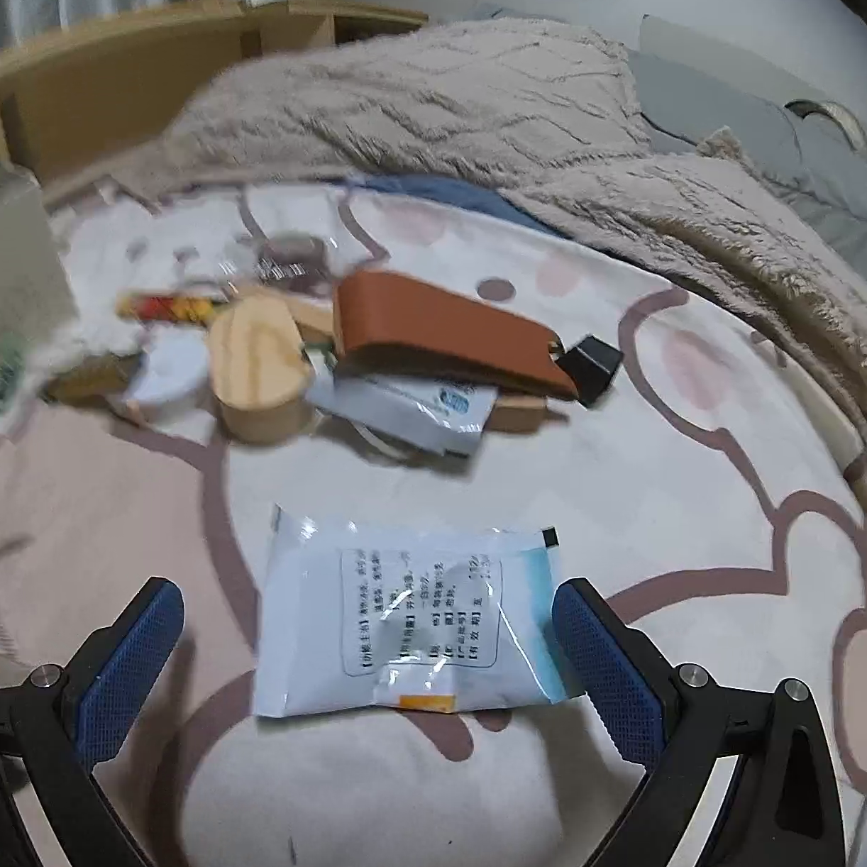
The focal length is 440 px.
Does the wooden block located at column 261, row 376 measure less than 8 centimetres from side to side?
A. Yes B. No
Answer: A. Yes
please estimate depth for the wooden block located at column 261, row 376
A. 17.6 centimetres B. 37.3 centimetres C. 25.7 centimetres
Answer: A. 17.6 centimetres
From the camera, how far is the brown leather pouch located at column 395, row 321?
A. 9.3 centimetres B. 15.8 centimetres
Answer: B. 15.8 centimetres
